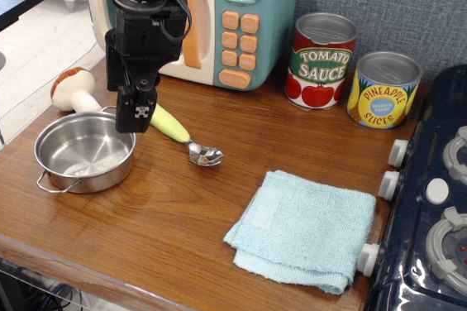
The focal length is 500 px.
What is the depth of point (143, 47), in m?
0.38
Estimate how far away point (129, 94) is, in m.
0.38
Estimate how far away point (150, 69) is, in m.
0.38
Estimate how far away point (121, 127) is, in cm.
41.0
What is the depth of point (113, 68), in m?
0.44
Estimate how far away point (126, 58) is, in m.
0.38
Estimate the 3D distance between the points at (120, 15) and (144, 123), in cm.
8.7
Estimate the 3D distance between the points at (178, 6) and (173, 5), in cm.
0.4
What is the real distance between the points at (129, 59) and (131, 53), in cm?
0.5
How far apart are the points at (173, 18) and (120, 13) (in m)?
0.04
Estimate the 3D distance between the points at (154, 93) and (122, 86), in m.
0.08
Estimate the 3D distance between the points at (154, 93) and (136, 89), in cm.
1.4
